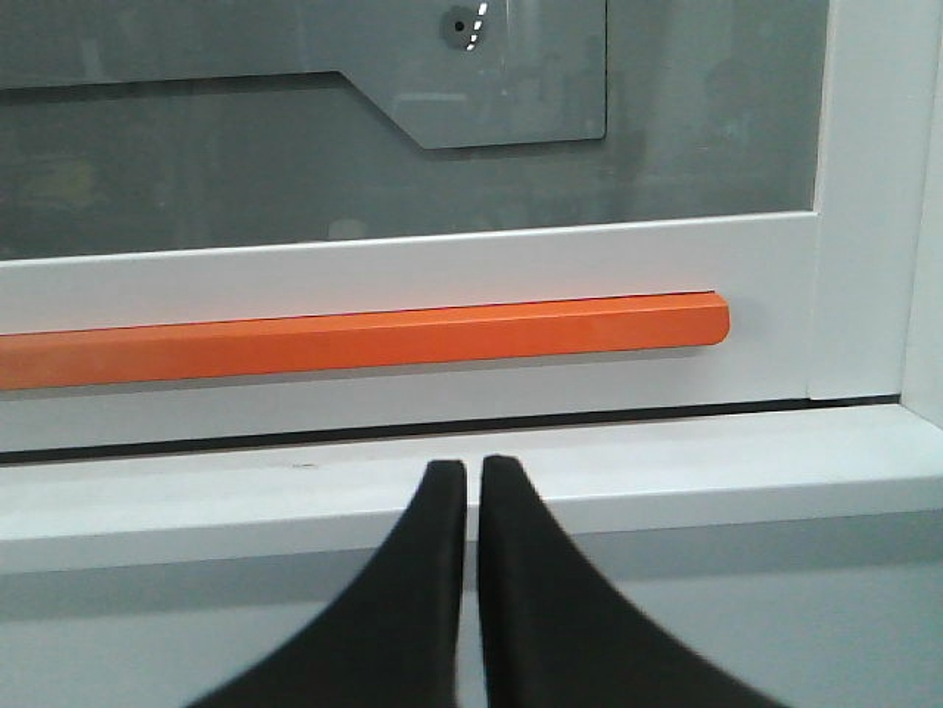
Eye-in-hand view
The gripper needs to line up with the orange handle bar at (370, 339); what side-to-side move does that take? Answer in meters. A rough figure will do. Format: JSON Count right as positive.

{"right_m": -0.05}

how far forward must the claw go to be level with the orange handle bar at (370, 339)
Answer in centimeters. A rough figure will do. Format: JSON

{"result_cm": 24}

